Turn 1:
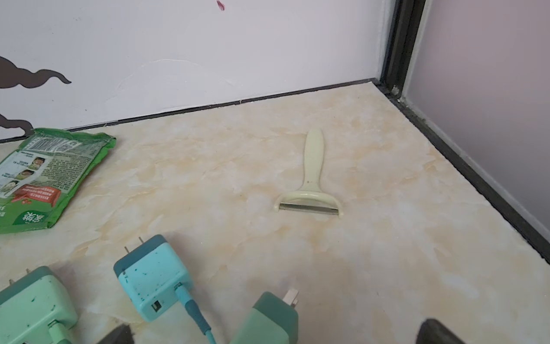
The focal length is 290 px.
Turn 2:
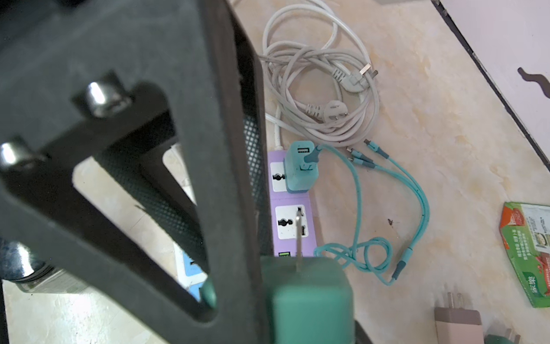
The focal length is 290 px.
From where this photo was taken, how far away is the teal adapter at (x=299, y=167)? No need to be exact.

29 centimetres

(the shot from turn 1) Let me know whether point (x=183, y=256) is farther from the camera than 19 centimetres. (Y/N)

Y

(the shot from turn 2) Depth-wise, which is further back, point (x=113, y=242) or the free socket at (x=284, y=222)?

the free socket at (x=284, y=222)

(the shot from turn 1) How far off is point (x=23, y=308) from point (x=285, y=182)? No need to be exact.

22 centimetres

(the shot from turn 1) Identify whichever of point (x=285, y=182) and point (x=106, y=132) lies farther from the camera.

point (x=106, y=132)

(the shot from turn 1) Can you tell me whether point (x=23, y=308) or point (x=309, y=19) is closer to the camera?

point (x=23, y=308)

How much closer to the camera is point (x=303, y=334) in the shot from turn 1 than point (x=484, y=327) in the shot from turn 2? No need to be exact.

14 centimetres

